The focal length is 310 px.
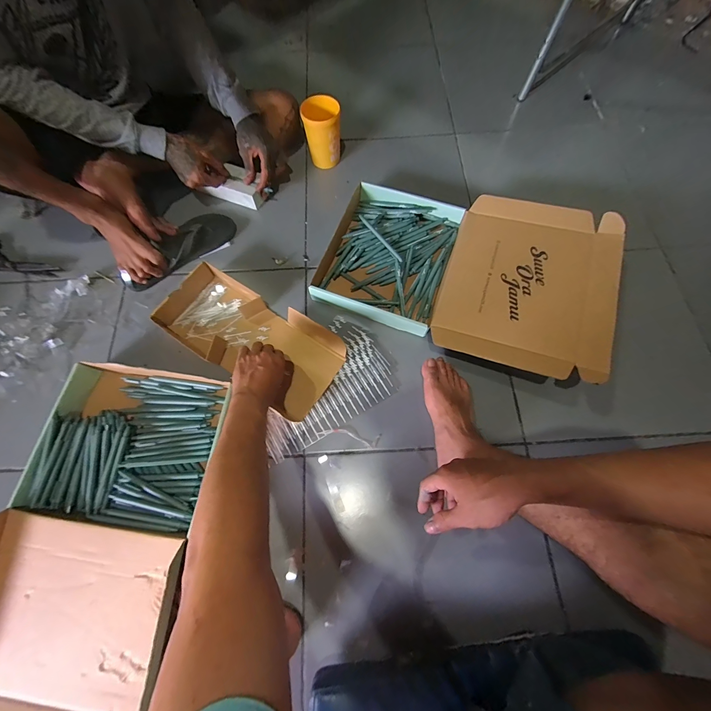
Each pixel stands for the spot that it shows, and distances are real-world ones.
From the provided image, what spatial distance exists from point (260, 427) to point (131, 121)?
646 millimetres

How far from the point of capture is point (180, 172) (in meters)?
0.67

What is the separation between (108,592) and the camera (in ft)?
1.50

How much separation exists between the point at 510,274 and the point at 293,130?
0.62m

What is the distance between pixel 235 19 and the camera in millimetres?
990

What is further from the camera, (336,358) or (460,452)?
(336,358)

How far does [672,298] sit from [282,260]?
842mm

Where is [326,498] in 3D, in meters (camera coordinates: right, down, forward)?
(-0.050, 0.252, 0.542)

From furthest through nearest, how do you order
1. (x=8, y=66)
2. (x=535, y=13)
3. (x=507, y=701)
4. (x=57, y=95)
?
(x=535, y=13) → (x=57, y=95) → (x=8, y=66) → (x=507, y=701)

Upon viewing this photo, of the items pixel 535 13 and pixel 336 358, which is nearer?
pixel 336 358

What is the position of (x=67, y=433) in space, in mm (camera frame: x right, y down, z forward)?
(-505, 137, 539)

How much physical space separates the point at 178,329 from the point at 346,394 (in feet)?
1.25

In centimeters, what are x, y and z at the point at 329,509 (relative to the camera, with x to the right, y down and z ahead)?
(-4.5, 26.8, 53.7)

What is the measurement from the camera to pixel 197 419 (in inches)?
22.53

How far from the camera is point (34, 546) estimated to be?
0.47m

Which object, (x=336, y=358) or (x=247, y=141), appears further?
(x=247, y=141)

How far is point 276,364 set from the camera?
0.53 m

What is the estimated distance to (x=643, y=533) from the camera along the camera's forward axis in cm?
27.5

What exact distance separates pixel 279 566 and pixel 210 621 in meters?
0.34

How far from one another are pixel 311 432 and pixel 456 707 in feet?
1.35

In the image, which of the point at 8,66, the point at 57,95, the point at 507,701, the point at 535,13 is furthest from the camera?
the point at 535,13

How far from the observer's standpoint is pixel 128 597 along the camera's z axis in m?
0.46

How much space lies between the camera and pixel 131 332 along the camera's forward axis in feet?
2.09
